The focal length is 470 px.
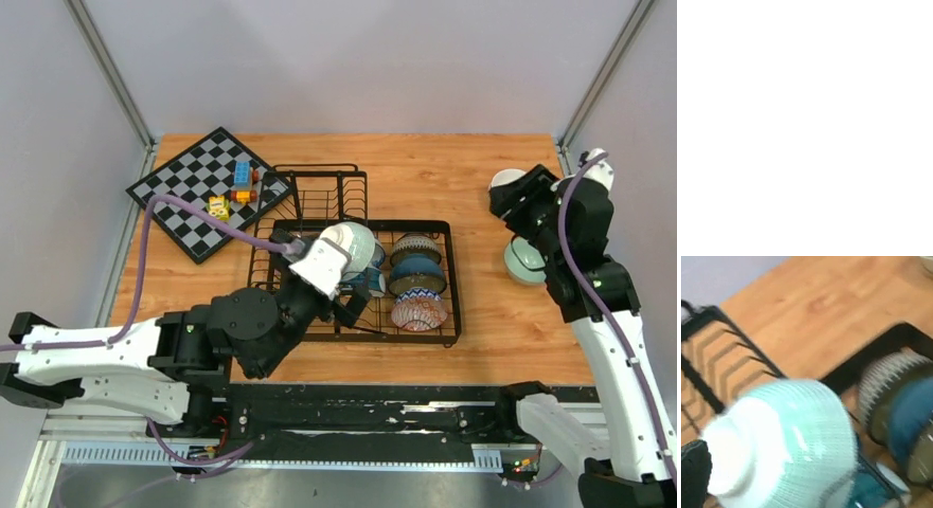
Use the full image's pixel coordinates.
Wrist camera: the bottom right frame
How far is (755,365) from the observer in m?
0.730

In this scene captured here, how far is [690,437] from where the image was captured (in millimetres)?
680

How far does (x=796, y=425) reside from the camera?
10.95 inches

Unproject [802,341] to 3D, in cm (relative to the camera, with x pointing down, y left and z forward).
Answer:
(-6.2, 0.5, 73.1)

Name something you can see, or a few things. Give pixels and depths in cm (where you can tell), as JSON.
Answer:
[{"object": "teal bowl", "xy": [877, 495]}, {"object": "ribbed mint-and-white bowl", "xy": [786, 458], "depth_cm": 26.9}]

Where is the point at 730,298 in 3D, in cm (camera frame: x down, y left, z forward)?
(-14.6, 13.3, 85.4)

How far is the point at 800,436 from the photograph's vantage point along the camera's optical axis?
275 mm

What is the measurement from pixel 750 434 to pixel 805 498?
50 mm

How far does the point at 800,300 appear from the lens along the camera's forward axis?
79.5 centimetres

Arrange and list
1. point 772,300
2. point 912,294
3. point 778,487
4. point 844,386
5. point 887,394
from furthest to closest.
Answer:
point 772,300
point 912,294
point 844,386
point 887,394
point 778,487

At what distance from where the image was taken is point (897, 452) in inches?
18.02

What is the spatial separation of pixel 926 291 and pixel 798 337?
211 millimetres

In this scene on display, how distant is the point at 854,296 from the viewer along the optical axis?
2.485ft

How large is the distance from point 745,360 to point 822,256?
25.8 centimetres

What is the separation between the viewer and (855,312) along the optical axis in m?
0.735

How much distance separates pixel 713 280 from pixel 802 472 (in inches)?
24.43

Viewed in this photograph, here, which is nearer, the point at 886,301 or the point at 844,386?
the point at 844,386

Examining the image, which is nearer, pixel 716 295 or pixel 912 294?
pixel 912 294
